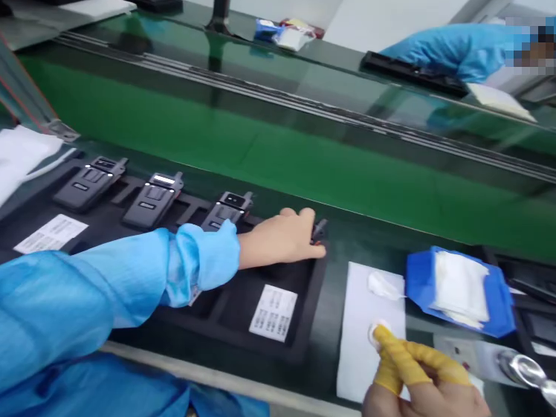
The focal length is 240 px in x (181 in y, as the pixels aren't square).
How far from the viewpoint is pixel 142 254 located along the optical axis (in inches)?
8.84

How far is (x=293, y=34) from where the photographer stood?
0.963m

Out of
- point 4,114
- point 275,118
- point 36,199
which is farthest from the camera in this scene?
point 275,118

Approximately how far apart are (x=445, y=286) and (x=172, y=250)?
0.419m

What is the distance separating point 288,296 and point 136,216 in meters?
0.281

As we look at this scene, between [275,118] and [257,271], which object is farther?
[275,118]

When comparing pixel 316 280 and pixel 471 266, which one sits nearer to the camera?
pixel 316 280

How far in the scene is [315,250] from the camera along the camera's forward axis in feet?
1.128

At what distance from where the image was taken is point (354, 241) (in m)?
0.490

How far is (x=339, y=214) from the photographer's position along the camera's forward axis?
51.4cm

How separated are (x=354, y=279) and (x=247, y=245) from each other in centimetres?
24.8

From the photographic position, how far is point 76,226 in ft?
1.122

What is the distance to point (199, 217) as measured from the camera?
38.3cm

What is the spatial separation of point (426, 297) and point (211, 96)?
1.457 meters

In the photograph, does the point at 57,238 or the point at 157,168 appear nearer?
the point at 57,238

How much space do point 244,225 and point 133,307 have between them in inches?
8.15

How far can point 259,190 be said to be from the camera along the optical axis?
0.480m

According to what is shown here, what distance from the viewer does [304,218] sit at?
13.63 inches

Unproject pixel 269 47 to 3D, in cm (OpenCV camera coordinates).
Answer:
(-3.5, -91.9, 95.3)

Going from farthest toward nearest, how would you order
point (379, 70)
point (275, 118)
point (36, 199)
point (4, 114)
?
point (275, 118) > point (379, 70) > point (4, 114) > point (36, 199)

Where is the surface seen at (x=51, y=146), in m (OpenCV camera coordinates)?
(-0.425, -0.152, 0.390)

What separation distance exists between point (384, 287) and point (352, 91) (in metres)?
1.921

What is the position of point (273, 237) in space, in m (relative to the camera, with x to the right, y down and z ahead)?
(-0.007, 0.046, 0.298)
